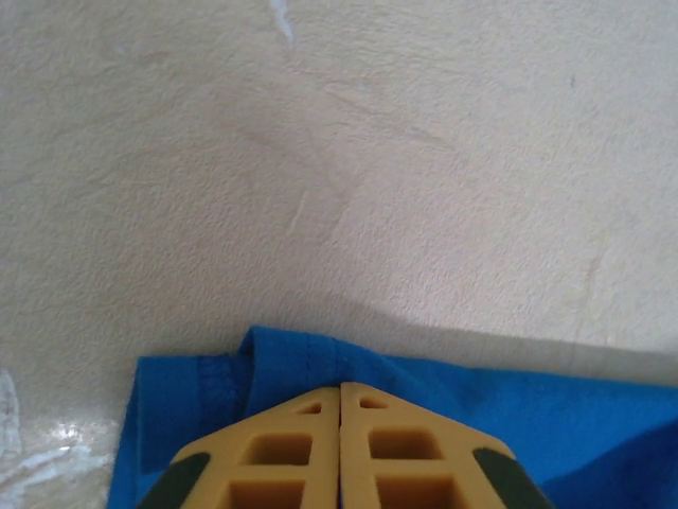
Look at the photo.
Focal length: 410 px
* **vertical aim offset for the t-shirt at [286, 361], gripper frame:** 1.1 centimeters up.
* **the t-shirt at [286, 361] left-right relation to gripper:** Left.
